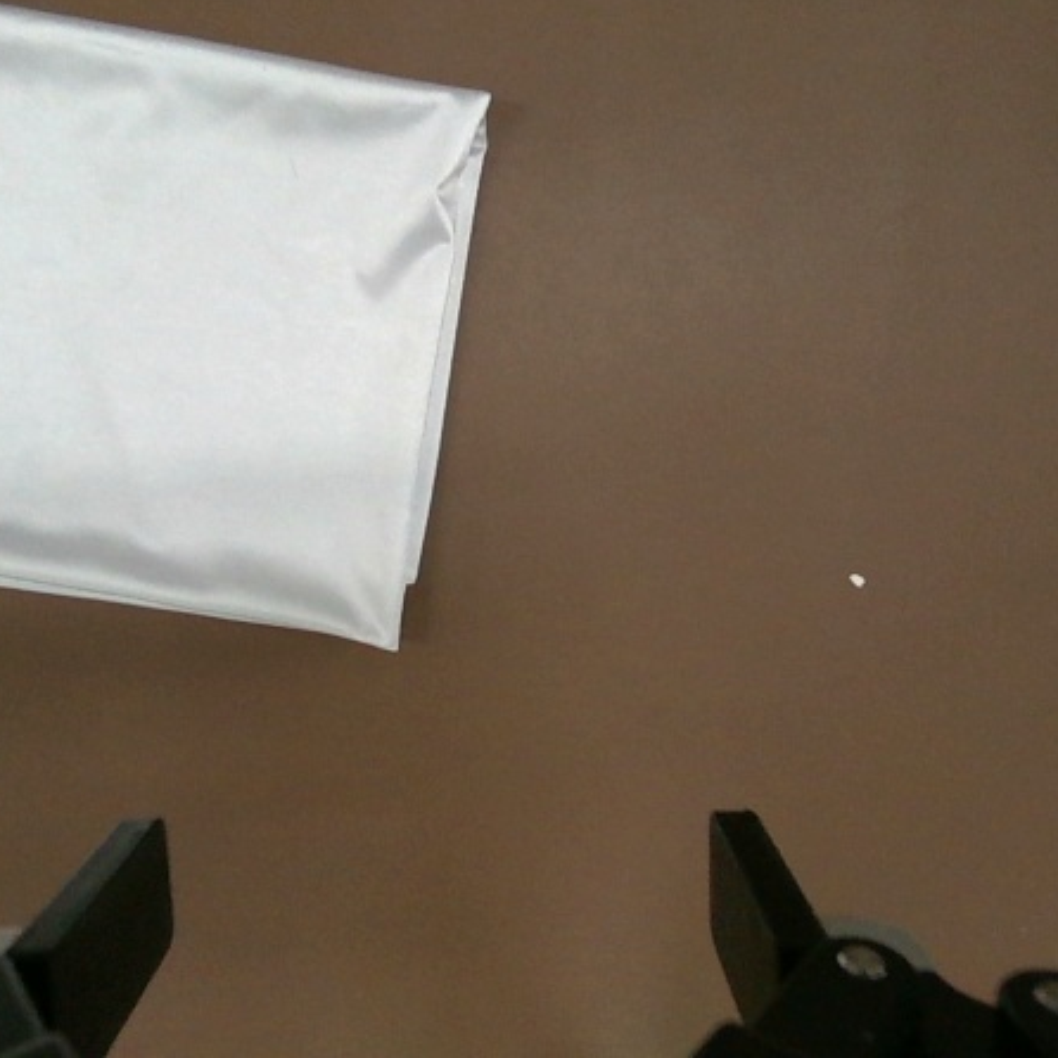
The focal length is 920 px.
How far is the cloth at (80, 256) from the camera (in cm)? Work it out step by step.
True size ≈ 34.7 cm
Opposite edges: (30, 586), (116, 28)
Size in the image = √((116 − 30)² + (586 − 28)²) = 565 px
Distance from the camera = focal length × true size / size in the image = 920 × 34.7 / 565 = 56.5 cm
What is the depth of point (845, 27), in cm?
55.8
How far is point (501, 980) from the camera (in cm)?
64.7
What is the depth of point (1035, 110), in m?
0.568
